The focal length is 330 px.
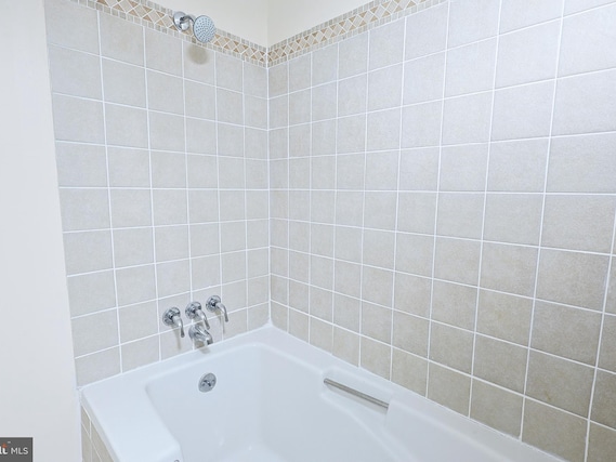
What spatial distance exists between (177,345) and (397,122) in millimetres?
1300

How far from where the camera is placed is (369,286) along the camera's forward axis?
4.41 feet

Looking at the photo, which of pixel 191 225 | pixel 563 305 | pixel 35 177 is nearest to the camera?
pixel 563 305

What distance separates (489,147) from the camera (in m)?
0.99

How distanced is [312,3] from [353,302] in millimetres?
1293

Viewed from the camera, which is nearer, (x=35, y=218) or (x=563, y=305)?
(x=563, y=305)

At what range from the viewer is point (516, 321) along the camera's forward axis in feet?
3.24

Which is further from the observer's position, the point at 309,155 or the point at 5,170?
the point at 309,155

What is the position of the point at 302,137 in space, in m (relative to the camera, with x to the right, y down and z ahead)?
(-0.03, -0.43, 1.52)

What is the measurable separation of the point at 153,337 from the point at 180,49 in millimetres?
1195

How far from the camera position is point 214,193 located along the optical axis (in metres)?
1.51

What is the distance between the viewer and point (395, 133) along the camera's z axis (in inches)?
47.2

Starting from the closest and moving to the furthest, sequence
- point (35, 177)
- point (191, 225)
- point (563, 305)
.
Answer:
point (563, 305) < point (35, 177) < point (191, 225)

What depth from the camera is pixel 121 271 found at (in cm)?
127

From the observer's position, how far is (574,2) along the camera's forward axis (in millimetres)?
837

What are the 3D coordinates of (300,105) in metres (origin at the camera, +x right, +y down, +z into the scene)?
(-0.04, -0.57, 1.51)

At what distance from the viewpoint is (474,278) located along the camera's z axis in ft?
3.47

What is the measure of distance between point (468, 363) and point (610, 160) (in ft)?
2.30

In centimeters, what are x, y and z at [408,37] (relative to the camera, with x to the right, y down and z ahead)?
(34, -66, 114)

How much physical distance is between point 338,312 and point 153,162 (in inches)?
39.1

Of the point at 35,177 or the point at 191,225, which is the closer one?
the point at 35,177

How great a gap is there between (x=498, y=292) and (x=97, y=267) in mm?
1370

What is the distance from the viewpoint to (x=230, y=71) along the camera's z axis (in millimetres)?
1509
